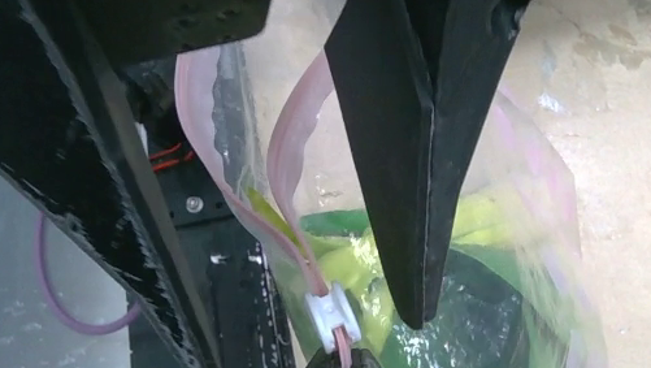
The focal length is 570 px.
The nearer to the camera, of point (203,25) and point (603,306), is point (203,25).
Point (582,202) and point (37,8) differ in depth, and the closer of them is point (37,8).
The camera sees point (89,194) at a depth of 86 mm.
